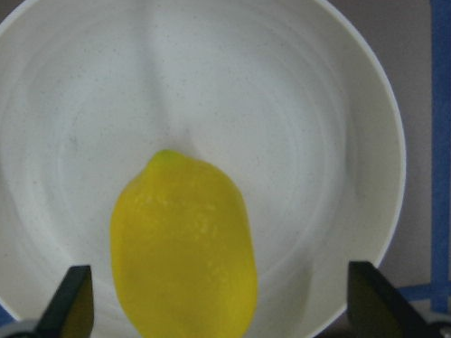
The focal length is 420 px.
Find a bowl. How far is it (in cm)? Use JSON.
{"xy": [201, 53], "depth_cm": 19.2}
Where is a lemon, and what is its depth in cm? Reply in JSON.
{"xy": [185, 270], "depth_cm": 15.5}
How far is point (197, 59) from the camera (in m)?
0.192
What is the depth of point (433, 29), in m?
0.194
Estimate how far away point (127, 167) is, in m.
0.204
